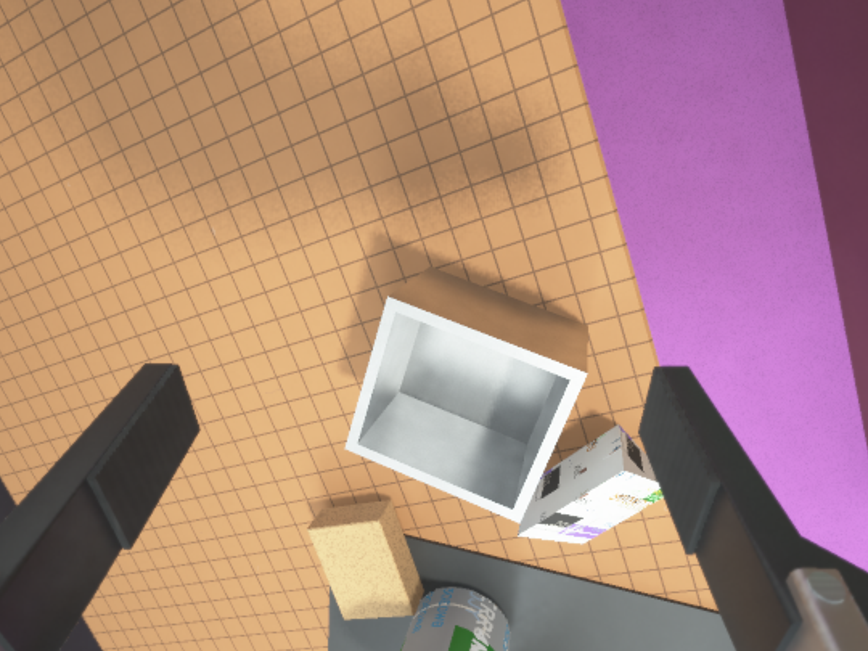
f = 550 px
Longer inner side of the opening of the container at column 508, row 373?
~0.082 m

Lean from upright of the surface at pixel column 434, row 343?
~90°

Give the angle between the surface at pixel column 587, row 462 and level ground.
~90°

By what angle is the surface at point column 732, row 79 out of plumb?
~90°

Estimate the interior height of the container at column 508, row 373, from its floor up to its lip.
~0.064 m

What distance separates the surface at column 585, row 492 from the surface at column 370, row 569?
~0.159 m

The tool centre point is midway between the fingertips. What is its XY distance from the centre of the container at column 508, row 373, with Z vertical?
~0.061 m

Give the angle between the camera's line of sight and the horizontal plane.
~67°

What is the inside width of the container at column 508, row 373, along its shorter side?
~0.073 m

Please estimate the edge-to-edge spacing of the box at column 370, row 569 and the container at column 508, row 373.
~0.072 m

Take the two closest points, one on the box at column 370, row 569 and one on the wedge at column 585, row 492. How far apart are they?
~0.090 m

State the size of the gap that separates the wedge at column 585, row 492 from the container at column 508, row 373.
~0.015 m

